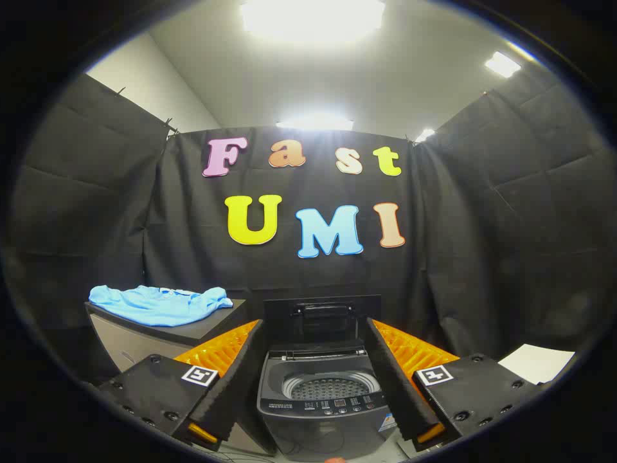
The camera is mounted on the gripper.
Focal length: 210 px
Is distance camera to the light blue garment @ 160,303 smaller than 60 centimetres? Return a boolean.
True

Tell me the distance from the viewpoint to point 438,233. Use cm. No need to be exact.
Roughly 104 centimetres

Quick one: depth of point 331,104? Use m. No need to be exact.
Roughly 2.31 metres

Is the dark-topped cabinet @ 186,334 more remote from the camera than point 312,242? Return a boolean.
False

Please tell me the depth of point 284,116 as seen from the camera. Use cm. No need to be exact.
Roughly 257 centimetres

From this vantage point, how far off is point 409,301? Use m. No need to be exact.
Roughly 1.09 metres

